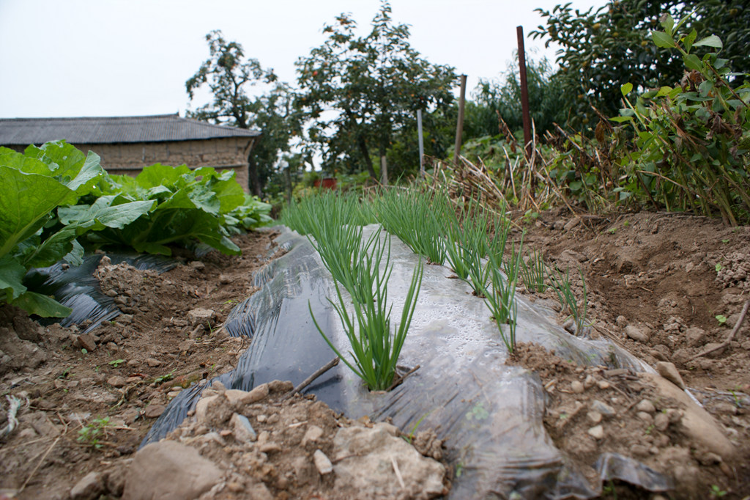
Q: I'd like the distance from the camera to the large green leaf at column 104, row 213.
A: 148 cm
